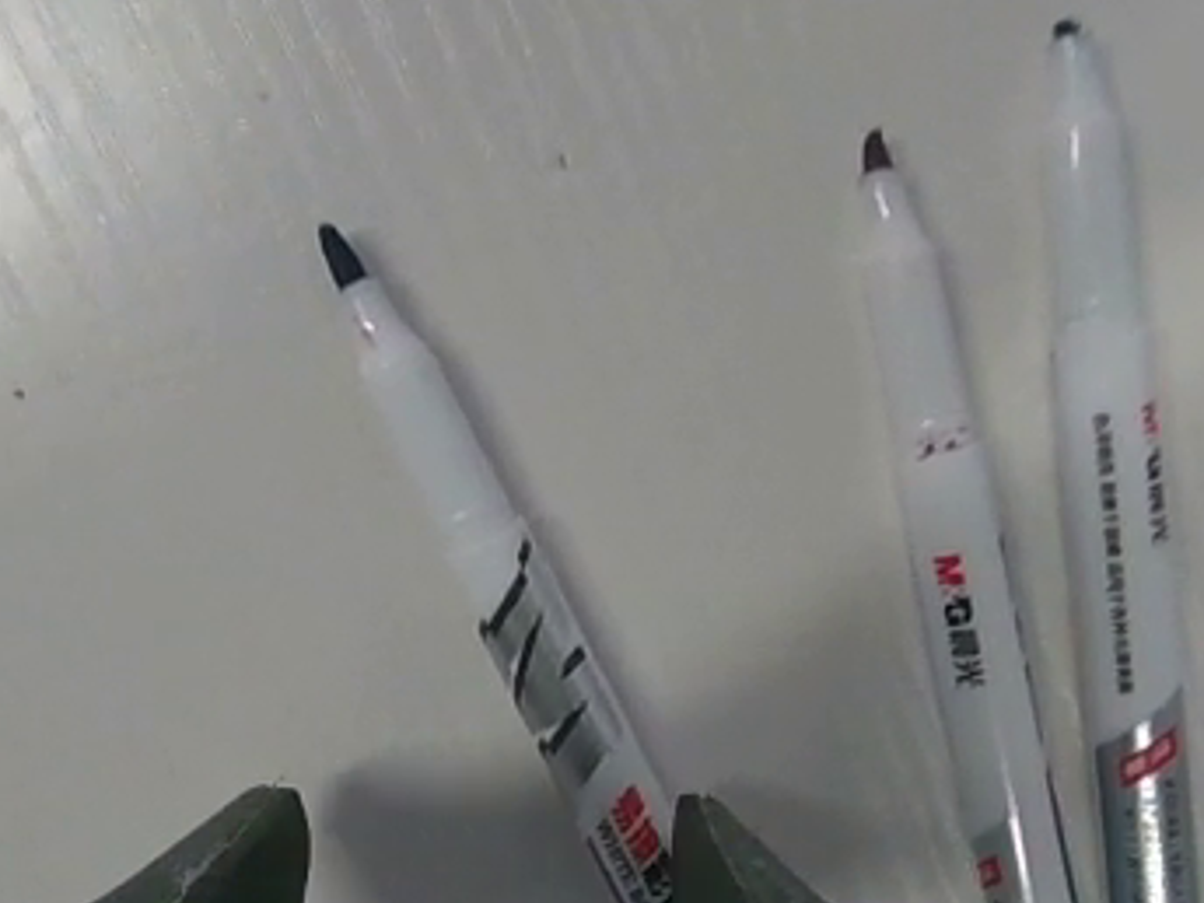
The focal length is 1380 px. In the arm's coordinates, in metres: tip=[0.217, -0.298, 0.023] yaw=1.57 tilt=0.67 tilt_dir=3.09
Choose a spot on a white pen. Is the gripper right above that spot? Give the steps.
White pen: pixel (572, 715)
Going straight down, the gripper lands at: (551, 802)
Offset right in the image ≈ 0.002 m
Offset up in the image ≈ 0.011 m
Image right, in the arm's axes = (cos(yaw), sin(yaw)) = (cos(1.57), sin(1.57)) = (0.001, 1.000)
Image up, in the arm's axes = (-sin(yaw), cos(yaw)) = (-1.000, 0.001)
Move = offset right × image right + offset up × image up = 0.002 × (0.001, 1.000) + 0.011 × (-1.000, 0.001) = (-0.011, 0.002) m
Goal = tip + move = (0.217, -0.298) + (-0.011, 0.002) = (0.206, -0.296) m
Distance to move = √((-0.011)² + 0.002²) = 0.011 m
Lined up (within 0.02 m)? 0.011 < 0.02, so yes
